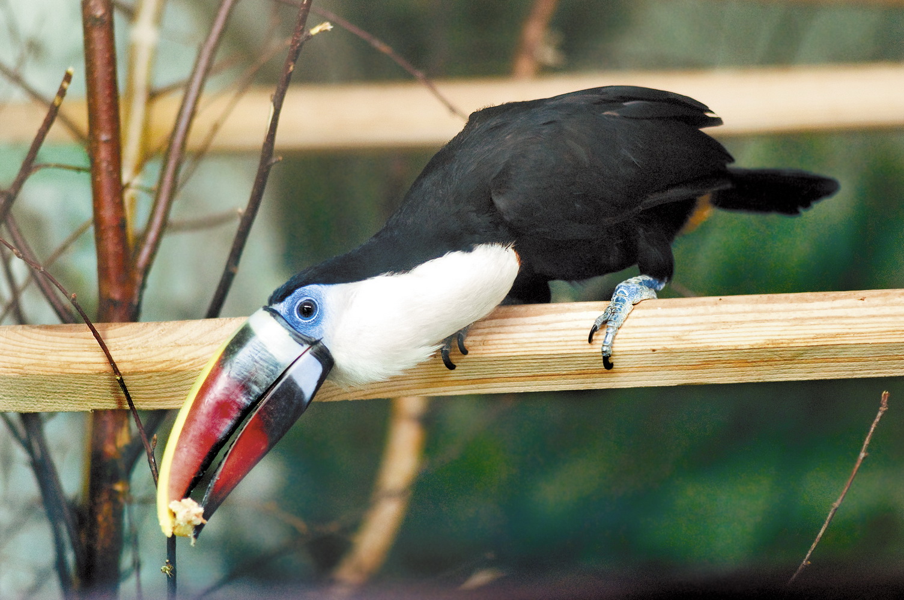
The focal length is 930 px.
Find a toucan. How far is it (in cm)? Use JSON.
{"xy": [472, 265], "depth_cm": 58.2}
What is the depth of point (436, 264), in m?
0.579
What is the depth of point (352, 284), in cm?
57.0
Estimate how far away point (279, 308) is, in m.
0.562
